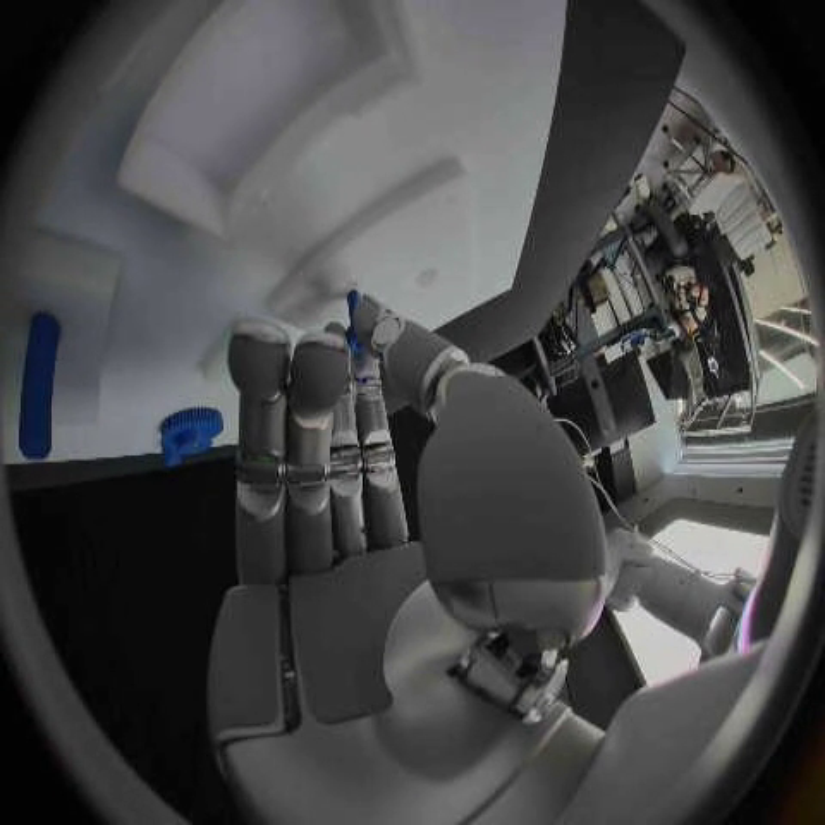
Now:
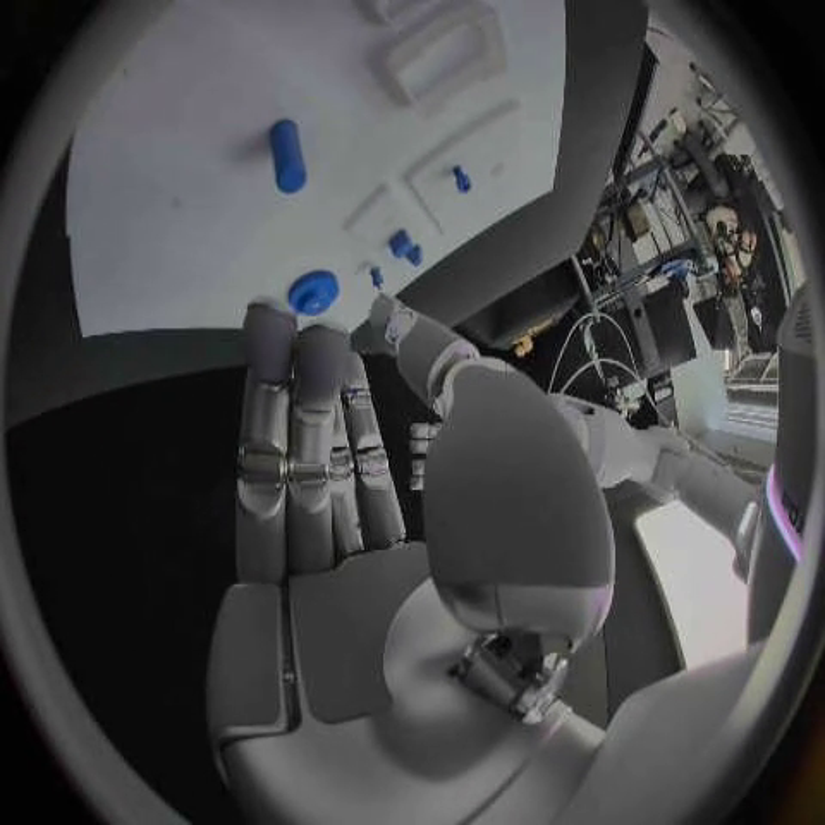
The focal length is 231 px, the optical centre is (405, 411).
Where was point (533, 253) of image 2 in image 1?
[486, 344]
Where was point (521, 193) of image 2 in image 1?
[469, 294]
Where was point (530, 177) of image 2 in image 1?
[481, 275]
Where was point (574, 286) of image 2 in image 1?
[531, 356]
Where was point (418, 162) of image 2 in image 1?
[282, 280]
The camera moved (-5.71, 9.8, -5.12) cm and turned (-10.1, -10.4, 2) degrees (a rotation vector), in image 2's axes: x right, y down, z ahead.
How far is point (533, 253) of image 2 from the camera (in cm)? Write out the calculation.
In image 1: (486, 344)
Lens distortion: too large to triangulate
Depth ≈ 42.7 cm
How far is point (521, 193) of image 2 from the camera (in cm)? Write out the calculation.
In image 1: (469, 294)
Lens distortion: too large to triangulate
Depth ≈ 22.3 cm
